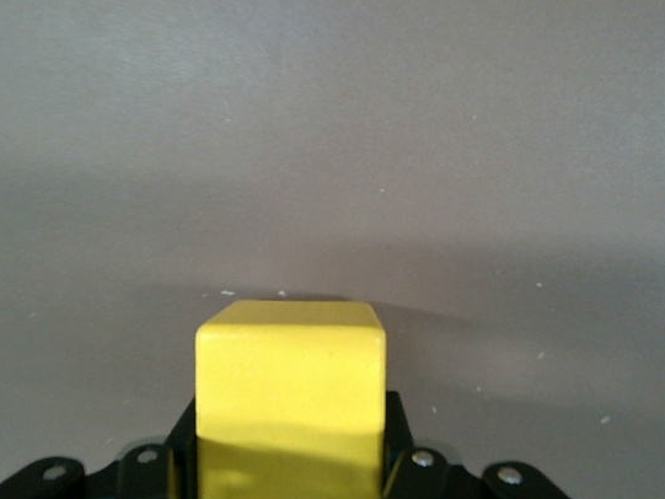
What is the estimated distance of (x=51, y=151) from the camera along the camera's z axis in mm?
181

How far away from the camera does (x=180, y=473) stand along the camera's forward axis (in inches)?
4.92

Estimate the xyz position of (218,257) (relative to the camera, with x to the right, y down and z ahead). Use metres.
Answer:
(-0.044, 0.003, 0.182)

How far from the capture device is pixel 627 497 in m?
0.18

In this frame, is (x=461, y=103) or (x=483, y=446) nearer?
(x=461, y=103)

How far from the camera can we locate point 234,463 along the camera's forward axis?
0.13 meters

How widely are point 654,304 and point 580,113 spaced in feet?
0.24

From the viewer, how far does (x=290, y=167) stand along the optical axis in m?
0.17

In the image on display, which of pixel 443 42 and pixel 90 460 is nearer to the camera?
pixel 443 42

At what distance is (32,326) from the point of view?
19.5cm

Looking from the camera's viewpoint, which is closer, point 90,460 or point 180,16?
point 180,16

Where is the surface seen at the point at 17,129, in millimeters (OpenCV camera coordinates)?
(-121, -46, 181)

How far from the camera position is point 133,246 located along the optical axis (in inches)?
7.27

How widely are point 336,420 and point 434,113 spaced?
10.6 cm

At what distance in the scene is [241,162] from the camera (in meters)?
0.17

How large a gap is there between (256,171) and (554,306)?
120mm

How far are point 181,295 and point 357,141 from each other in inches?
3.54
